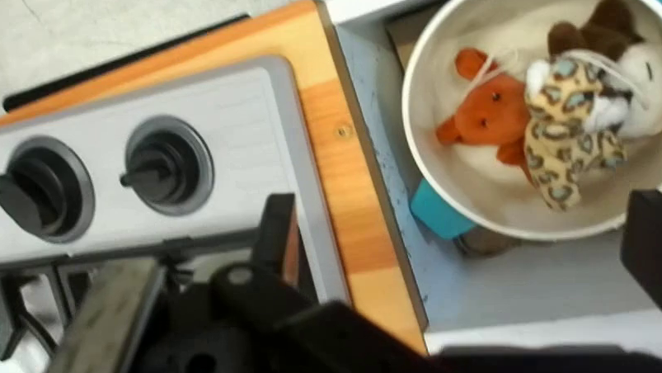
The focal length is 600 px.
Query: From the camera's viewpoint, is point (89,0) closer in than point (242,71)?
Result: No.
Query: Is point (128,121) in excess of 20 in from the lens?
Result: No.
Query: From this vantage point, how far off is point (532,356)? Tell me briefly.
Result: The depth is 3.6 in.
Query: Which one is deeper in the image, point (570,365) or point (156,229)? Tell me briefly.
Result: I'd go with point (156,229).
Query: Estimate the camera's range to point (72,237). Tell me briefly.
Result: Approximately 12.7 in.
